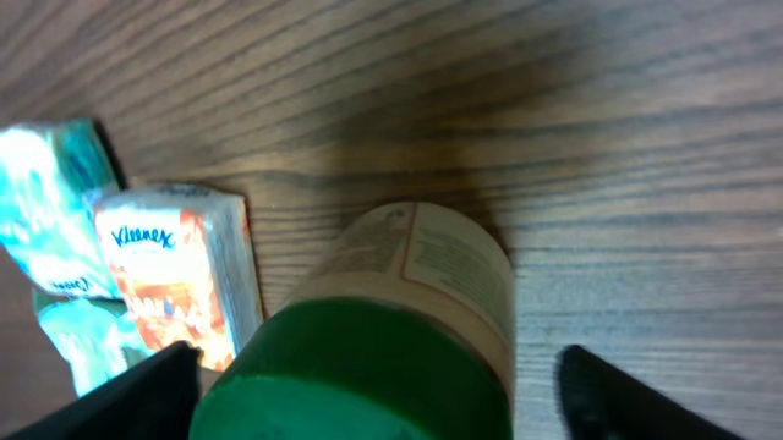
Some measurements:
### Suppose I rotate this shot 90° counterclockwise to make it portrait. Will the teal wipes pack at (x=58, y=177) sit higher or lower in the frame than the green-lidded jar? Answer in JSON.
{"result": "lower"}

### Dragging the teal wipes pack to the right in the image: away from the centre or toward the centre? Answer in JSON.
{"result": "toward the centre"}

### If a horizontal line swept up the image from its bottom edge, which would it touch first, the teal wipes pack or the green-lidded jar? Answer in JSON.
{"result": "the green-lidded jar"}

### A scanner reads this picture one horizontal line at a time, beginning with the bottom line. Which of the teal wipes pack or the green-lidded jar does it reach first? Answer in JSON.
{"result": "the green-lidded jar"}

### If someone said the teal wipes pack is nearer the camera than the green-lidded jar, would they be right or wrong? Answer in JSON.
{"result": "wrong"}

